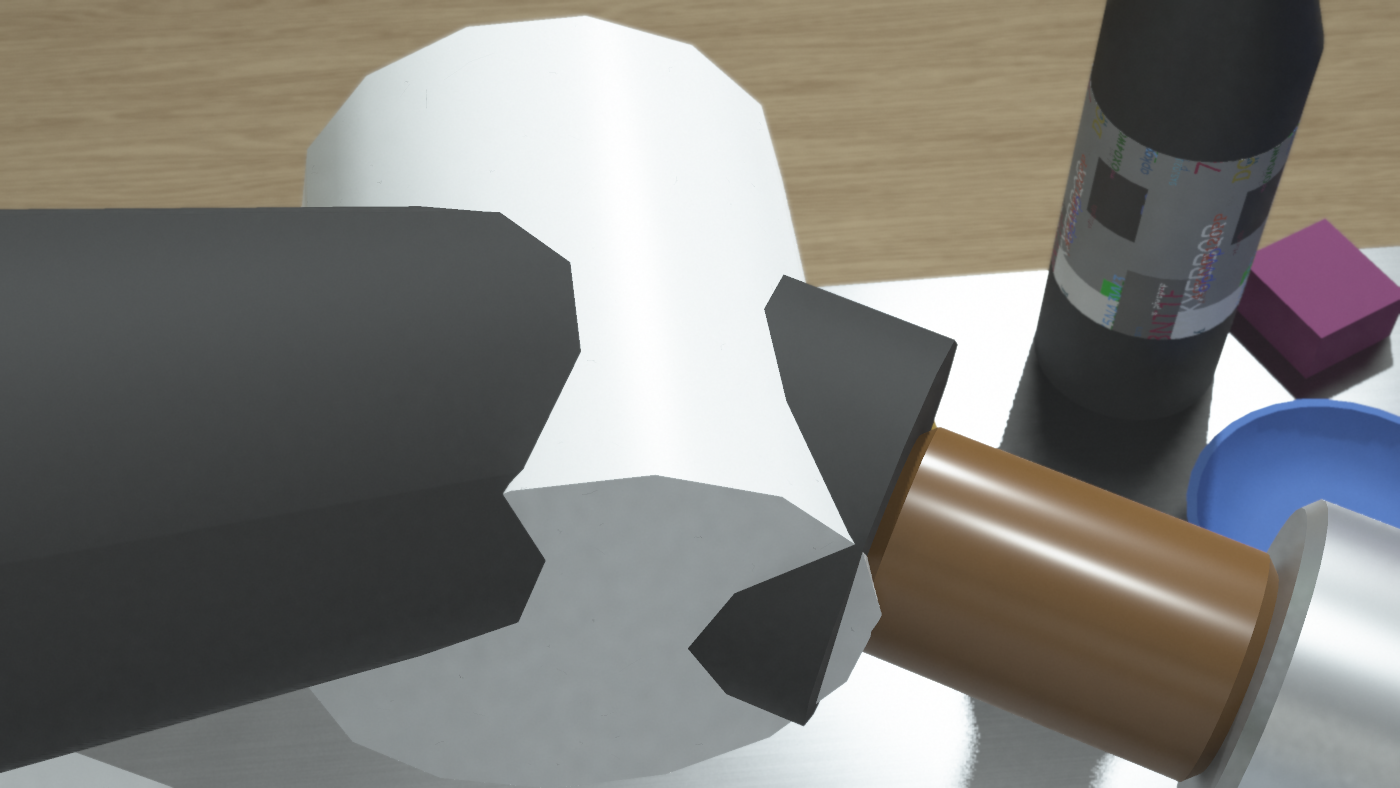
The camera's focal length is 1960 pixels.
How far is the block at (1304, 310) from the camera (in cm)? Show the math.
True size ~ 4.2 cm
Edge pixels: (1272, 344), (1362, 253)
Size in pixels = sqrt((1362 - 1272)**2 + (344 - 253)**2) = 128 px
Distance from the camera = focal length * true size / size in pixels = 1960 * 4.2 / 128 = 64.3 cm
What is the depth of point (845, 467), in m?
0.36
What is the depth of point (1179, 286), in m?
0.58
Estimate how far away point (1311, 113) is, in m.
1.76
